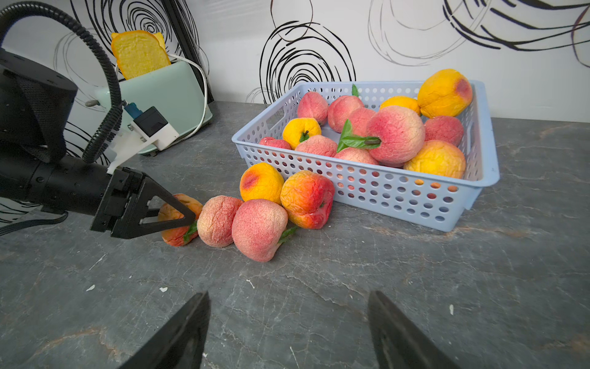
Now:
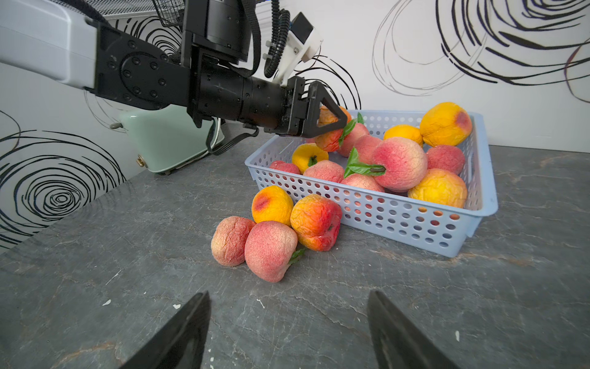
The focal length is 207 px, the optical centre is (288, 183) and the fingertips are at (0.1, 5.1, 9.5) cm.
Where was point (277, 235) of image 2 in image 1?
[266, 213]
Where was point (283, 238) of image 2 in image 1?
[271, 216]
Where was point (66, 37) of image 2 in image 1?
out of view
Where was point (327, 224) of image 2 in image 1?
[319, 201]
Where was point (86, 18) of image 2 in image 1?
out of view
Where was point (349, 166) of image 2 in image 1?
[343, 140]
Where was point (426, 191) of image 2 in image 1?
[423, 163]
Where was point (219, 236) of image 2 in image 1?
[205, 216]
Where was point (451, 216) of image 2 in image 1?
[449, 188]
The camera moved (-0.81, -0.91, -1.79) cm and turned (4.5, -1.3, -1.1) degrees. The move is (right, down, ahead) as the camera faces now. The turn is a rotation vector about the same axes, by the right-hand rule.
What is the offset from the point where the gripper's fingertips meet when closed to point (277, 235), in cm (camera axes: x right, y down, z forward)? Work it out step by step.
Same point in image 1: (266, 213)
Lens distortion: small
Without the rotation = (266, 213) rotated by (-4.5, 1.3, 1.1) degrees = (270, 229)
Disparity in x = 270 − 277 = -7 px, too small to triangulate
Depth by eye ≈ 24.6 cm
Right of the camera ≈ -1.3 cm
Down from the camera ≈ 5.8 cm
From the fingertips = (right, down, depth) − fingertips = (-1.3, 5.8, 24.6) − (0.1, 5.1, 9.5) = (-1.4, 0.7, 15.1) cm
Would closing now pinch that exact spot? no
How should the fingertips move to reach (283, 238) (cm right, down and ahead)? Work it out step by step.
Same point in image 1: (271, 216)
Lens distortion: small
Without the rotation = (271, 216) rotated by (-4.5, 1.3, 1.1) degrees = (275, 233)
Disparity in x = 275 − 283 = -8 px, too small to triangulate
Depth by eye ≈ 24.6 cm
Right of the camera ≈ -0.7 cm
Down from the camera ≈ 6.1 cm
From the fingertips = (right, down, depth) − fingertips = (-0.7, 6.1, 24.6) − (0.1, 5.1, 9.5) = (-0.8, 1.0, 15.1) cm
Would closing now pinch that exact spot? no
